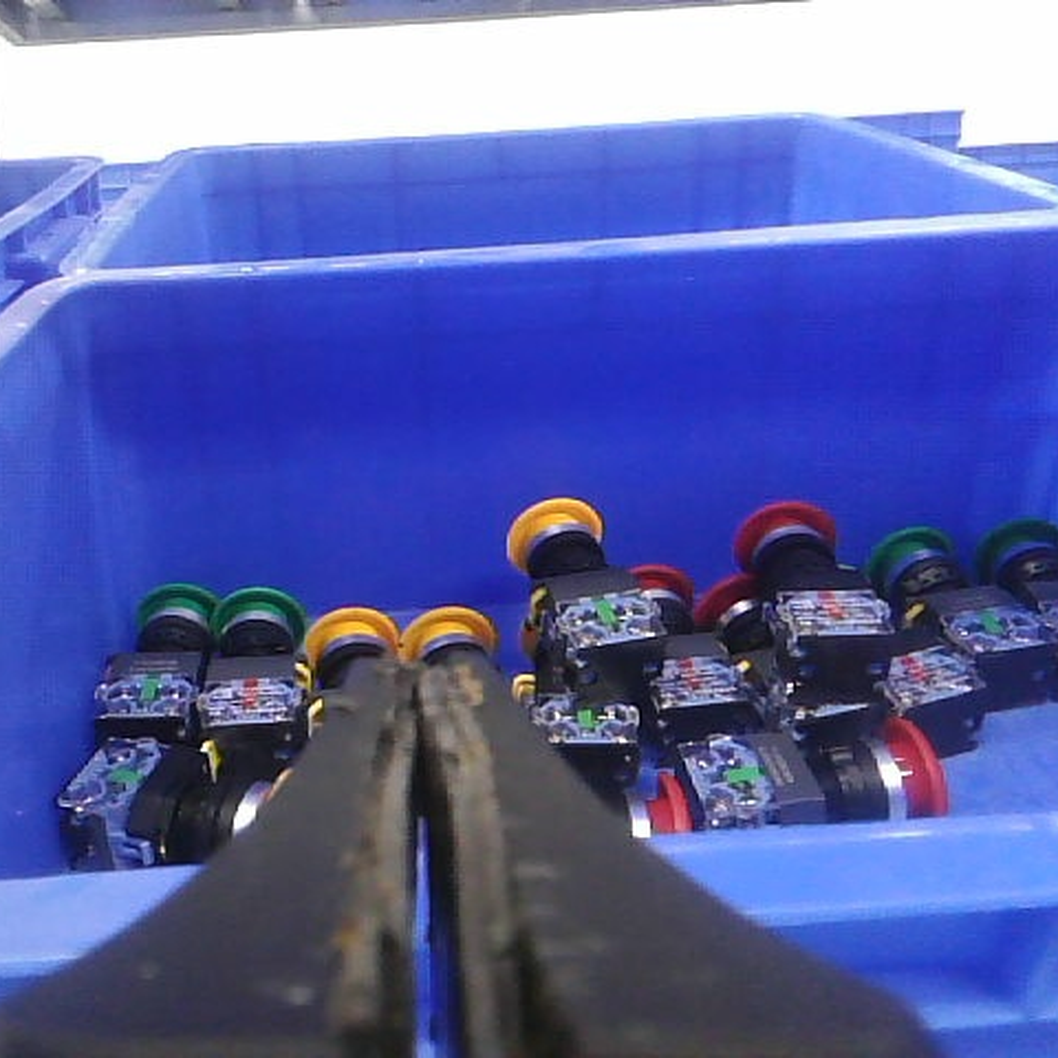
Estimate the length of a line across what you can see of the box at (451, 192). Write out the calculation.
True size: about 42.4 cm
Endpoints: (112, 211), (973, 163)
Size in the image = sqrt((973 - 112)^2 + (211 - 163)^2) = 862 px
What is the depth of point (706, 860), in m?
0.165
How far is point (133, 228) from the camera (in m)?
0.529
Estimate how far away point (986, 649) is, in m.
0.392
